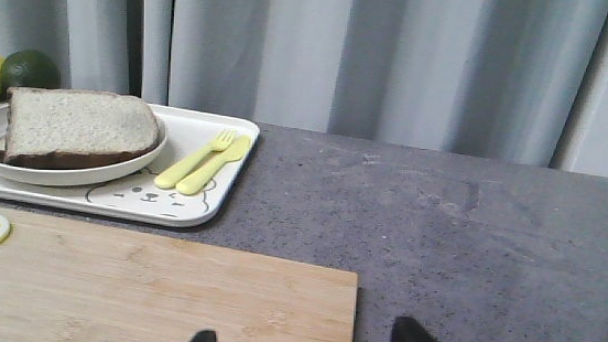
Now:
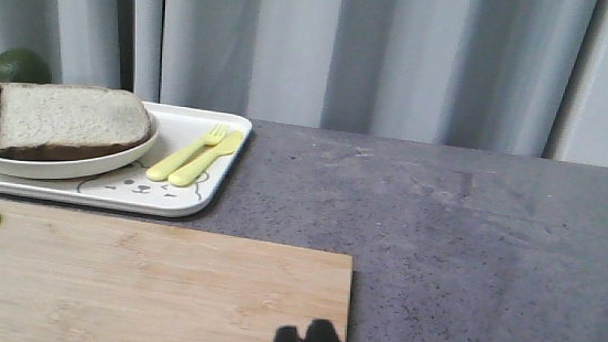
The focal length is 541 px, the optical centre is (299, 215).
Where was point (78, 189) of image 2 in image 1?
[87, 197]
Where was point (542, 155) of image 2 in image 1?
[550, 164]
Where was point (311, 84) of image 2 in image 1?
[319, 88]
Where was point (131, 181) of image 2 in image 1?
[139, 189]
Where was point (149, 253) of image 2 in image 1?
[157, 268]
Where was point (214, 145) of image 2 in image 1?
[221, 150]
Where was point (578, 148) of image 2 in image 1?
[587, 157]
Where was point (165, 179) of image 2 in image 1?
[173, 187]
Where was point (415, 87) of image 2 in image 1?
[424, 94]
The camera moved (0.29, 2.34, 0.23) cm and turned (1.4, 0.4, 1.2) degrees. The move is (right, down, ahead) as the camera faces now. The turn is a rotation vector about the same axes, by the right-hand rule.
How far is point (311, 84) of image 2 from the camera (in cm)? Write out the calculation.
Match in image 1: (319, 88)
Lens distortion: small
Without the rotation = (319, 88) rotated by (-1.4, -0.4, -1.2) degrees = (313, 102)
Shift in y = 102 - 84 = 18 px
Pixels from centre = 102 - 215 = -113 px
Depth = (focal length * move down - pixels from centre * move ahead) / shift = (541 * 2.34 - (-113) * 0.23) / 18 = (1265.94 - (-25.99)) / 18 = 1291.93 / 18 = 71.8 cm
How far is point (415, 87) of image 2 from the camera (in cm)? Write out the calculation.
Match in image 1: (424, 94)
Lens distortion: small
Without the rotation = (424, 94) rotated by (-1.4, -0.4, -1.2) degrees = (417, 105)
Shift in y = 105 - 87 = 18 px
Pixels from centre = 105 - 215 = -110 px
Depth = (focal length * move down - pixels from centre * move ahead) / shift = (541 * 2.34 - (-110) * 0.23) / 18 = (1265.94 - (-25.3)) / 18 = 1291.24 / 18 = 71.7 cm
